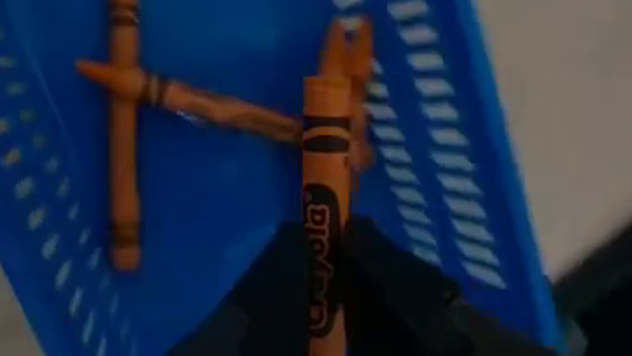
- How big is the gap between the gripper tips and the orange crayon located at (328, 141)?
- around 2.3 centimeters
